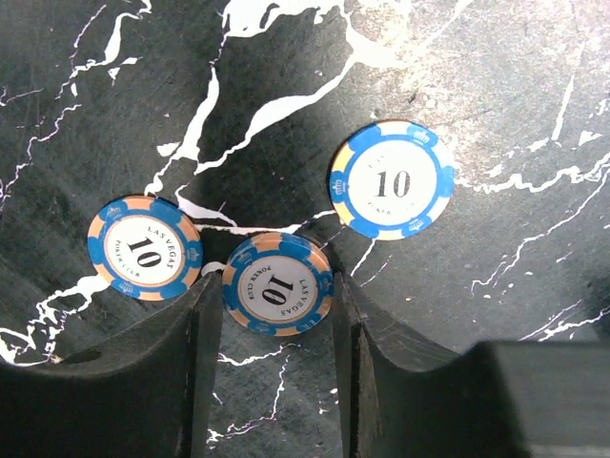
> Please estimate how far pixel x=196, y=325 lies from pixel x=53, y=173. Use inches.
3.2 inches
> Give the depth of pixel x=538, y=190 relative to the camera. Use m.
0.138 meters
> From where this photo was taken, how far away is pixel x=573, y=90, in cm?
12.5 centimeters
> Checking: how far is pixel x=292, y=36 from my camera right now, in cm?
11.9 centimeters
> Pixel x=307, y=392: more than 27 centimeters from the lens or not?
no
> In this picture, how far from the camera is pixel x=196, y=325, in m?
0.096 meters
